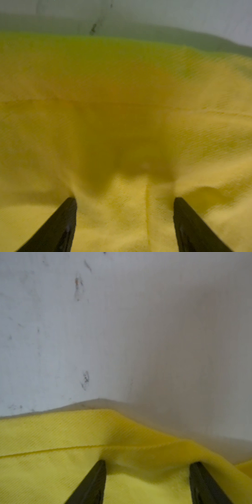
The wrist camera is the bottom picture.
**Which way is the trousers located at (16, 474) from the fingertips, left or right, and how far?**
Left by 8.1 cm

